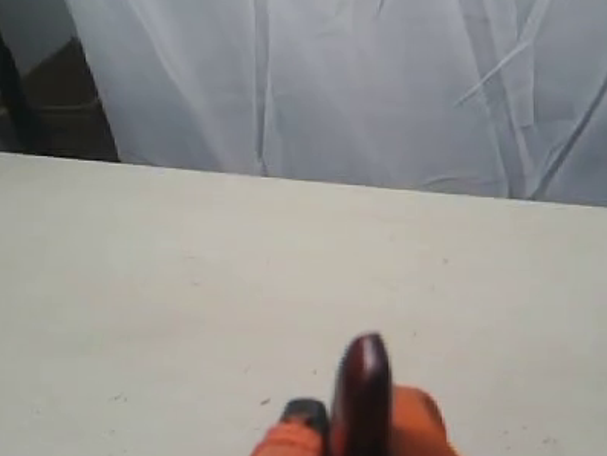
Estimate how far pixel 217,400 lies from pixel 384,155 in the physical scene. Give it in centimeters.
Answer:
37.4cm
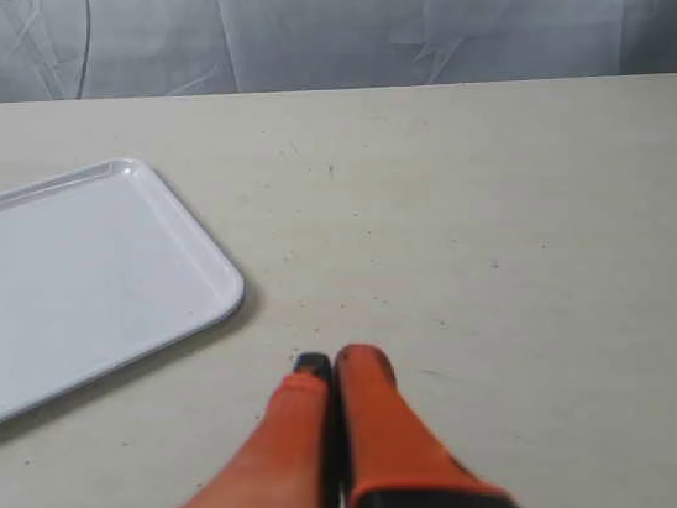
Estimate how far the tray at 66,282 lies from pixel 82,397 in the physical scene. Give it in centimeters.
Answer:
11.2cm
